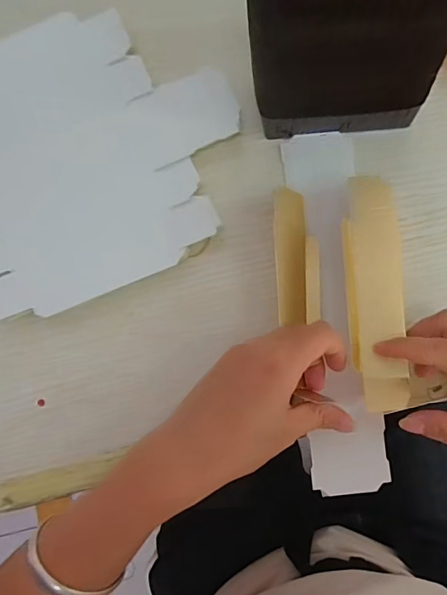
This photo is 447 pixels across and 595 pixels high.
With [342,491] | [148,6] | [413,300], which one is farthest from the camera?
[148,6]

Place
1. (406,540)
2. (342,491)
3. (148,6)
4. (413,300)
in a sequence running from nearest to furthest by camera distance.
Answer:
(342,491) → (413,300) → (406,540) → (148,6)

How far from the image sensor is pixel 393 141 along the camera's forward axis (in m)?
0.331

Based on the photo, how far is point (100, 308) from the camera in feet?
1.071

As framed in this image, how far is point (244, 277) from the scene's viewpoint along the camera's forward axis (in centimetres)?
32.2

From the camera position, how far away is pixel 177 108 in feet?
1.150

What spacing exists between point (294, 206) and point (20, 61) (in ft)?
0.669

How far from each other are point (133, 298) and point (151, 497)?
0.144 m

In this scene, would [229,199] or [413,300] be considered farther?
[229,199]

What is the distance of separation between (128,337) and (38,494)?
4.58 inches

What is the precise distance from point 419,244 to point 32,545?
306mm

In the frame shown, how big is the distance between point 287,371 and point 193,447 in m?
0.063

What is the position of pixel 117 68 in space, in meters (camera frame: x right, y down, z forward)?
(-0.068, -0.153, 0.359)

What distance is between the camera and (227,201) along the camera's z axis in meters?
0.336

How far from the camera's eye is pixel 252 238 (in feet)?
1.077

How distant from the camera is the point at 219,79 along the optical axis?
347 mm

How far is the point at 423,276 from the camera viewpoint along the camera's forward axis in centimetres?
30.8

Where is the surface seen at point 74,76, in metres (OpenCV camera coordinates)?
(-0.095, -0.144, 0.355)

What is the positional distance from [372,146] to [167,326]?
19.6 cm

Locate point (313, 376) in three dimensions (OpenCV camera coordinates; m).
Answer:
(0.060, 0.054, 0.286)

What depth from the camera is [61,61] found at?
0.354 m
